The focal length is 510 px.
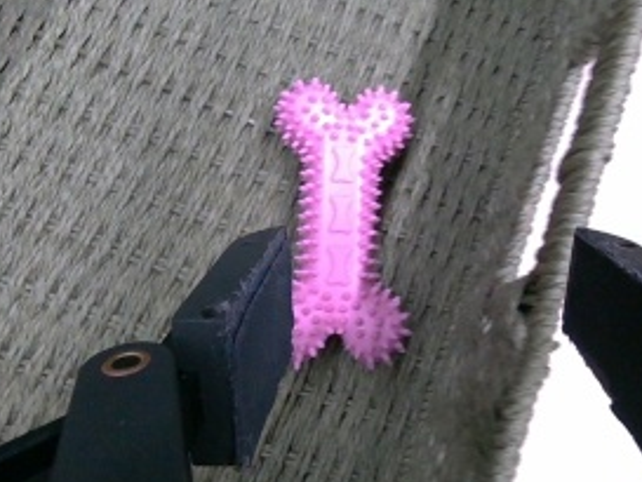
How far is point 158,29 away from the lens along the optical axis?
250 mm

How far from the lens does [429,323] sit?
224mm

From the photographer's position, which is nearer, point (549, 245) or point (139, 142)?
point (549, 245)

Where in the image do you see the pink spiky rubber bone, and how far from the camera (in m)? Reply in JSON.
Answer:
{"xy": [342, 219], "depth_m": 0.203}

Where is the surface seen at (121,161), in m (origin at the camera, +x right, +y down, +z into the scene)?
(-0.088, -0.036, 0.240)

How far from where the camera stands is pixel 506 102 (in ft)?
0.782

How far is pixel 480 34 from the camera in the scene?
245 millimetres

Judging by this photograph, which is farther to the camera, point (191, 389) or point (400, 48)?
point (400, 48)

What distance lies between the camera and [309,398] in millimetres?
221

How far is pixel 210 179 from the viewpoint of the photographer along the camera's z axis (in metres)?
0.239

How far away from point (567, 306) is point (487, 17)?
0.663ft

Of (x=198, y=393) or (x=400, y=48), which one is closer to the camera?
(x=198, y=393)

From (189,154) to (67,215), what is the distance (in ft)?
0.190

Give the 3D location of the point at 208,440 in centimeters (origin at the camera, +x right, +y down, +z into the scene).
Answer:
(-1.6, 2.9, 7.7)

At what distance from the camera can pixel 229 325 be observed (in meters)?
0.074

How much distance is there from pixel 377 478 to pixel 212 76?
19.5 cm

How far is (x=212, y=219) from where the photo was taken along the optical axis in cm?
23.4

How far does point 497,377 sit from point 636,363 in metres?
0.053
